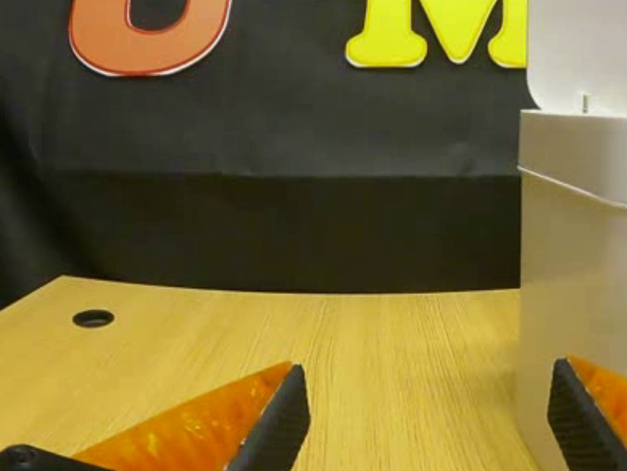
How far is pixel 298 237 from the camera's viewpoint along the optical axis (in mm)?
660

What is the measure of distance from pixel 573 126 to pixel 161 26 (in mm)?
590

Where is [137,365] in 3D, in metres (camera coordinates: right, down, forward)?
(-0.169, 0.141, 0.455)

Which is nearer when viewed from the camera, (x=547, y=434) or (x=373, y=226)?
(x=547, y=434)

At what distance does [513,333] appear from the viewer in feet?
1.636

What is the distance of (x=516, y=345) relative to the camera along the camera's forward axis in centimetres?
47.1

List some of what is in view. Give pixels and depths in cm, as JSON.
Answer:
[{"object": "pale wooden bench", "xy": [379, 375], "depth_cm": 44.1}]

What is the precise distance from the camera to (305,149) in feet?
2.098

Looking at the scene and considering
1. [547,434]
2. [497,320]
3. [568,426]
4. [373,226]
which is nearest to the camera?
[568,426]

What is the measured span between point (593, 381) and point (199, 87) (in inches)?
24.22

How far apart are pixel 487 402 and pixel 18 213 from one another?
0.671 meters

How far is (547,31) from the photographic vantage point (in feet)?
1.009

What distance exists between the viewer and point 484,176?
629 millimetres

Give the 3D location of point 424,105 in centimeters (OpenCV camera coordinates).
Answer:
(13.8, -18.6, 62.1)

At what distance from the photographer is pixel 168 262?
67.8cm

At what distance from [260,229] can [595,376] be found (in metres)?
0.556

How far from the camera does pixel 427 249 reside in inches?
25.61
